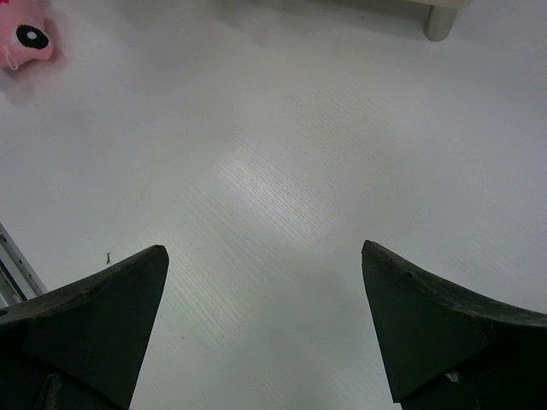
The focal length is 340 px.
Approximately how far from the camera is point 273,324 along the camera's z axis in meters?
0.296

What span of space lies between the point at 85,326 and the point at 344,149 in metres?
0.277

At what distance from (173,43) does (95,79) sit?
0.107 m

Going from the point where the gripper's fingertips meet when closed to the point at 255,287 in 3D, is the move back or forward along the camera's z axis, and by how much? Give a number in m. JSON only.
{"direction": "forward", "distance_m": 0.158}

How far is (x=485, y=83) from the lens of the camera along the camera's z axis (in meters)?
0.310

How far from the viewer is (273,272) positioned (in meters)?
0.307

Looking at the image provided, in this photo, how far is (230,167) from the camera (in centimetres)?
34.1

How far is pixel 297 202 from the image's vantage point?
31.9 cm

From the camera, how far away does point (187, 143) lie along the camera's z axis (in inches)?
14.12

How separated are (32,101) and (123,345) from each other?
1.451 ft

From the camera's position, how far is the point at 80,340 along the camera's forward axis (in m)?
0.083

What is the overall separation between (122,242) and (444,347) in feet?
1.090

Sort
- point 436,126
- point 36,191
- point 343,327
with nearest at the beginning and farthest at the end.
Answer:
point 343,327, point 436,126, point 36,191

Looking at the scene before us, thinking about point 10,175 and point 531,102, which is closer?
point 531,102

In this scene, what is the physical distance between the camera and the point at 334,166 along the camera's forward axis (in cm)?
32.0

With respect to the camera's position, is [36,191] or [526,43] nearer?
[526,43]

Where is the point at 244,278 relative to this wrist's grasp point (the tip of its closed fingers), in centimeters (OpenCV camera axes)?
(-2.3, 4.6, 16.2)

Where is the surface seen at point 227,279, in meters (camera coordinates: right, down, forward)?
(-0.044, 0.067, 0.314)

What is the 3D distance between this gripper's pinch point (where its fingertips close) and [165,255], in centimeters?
4.3

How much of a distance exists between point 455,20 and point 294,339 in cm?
34.3

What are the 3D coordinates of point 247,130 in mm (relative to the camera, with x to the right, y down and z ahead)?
(-29, -79, 348)

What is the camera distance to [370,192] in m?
0.307

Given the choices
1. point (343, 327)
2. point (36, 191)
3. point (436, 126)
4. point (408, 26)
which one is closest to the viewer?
point (343, 327)

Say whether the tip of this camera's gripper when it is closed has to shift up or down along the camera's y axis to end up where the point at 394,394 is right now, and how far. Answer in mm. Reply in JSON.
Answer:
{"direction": "down", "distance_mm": 42}

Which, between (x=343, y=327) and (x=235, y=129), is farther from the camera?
(x=235, y=129)

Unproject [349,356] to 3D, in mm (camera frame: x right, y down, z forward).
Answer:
(61, 123, 277)

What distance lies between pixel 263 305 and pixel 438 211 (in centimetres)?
17.4
